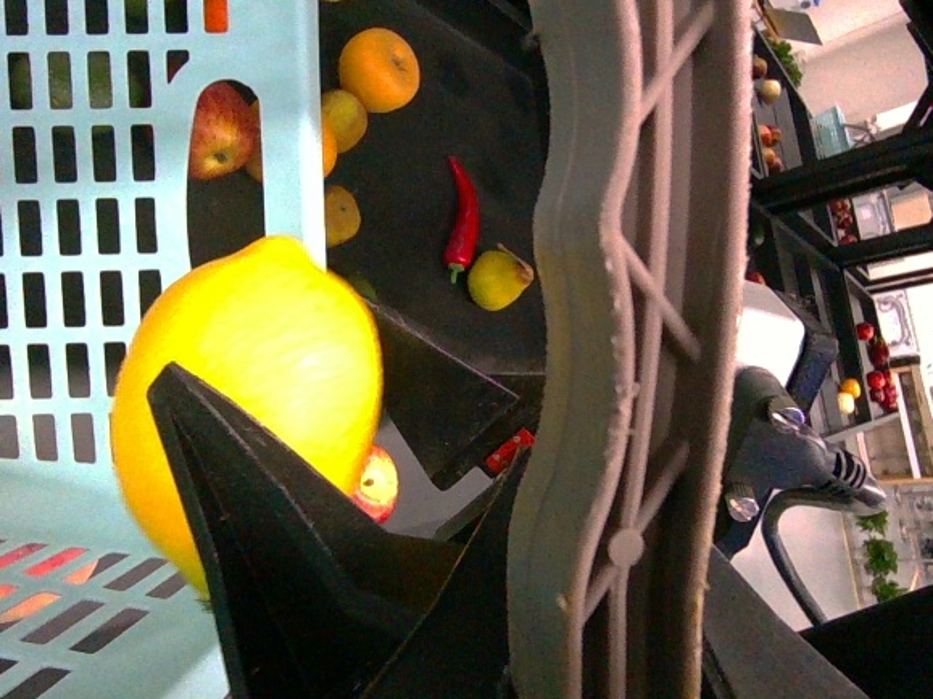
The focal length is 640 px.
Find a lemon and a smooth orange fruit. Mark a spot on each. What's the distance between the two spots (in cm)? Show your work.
Lemon: at (260, 322), depth ~ 12.8 cm
Smooth orange fruit: at (377, 65), depth ~ 62.7 cm
Difference in the image plane ~ 27.3 cm
Depth difference = 62.7 - 12.8 = 49.9 cm
Straight-line distance = sqrt(difference in the image plane**2 + depth difference**2) = sqrt(27.3**2 + 49.9**2) = 56.9 cm
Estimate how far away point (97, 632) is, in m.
0.195
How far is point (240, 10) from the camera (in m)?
0.221
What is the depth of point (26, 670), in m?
0.188
